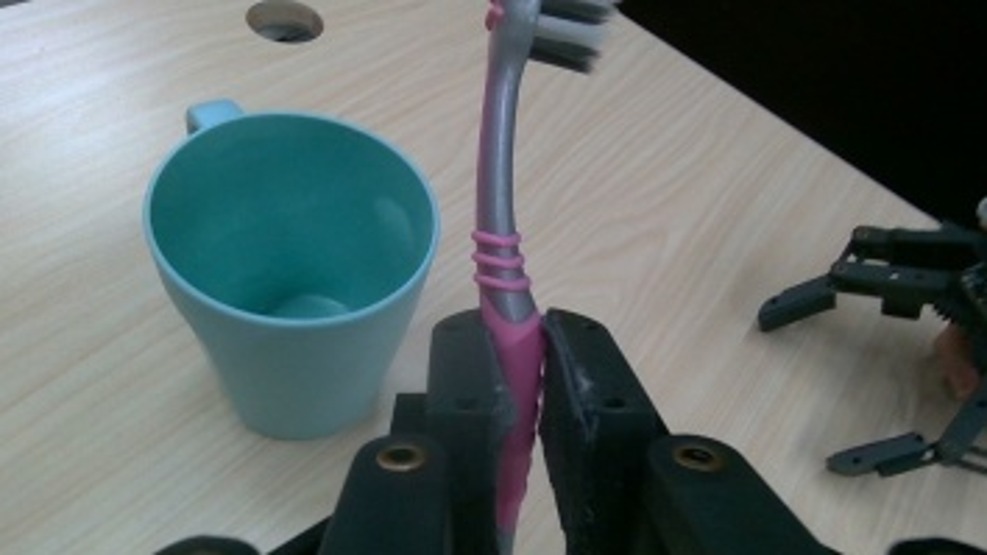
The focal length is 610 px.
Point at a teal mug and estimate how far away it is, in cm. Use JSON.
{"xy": [291, 263], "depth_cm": 26.0}
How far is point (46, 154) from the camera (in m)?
0.30
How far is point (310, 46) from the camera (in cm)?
39.0
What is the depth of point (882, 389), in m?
0.34
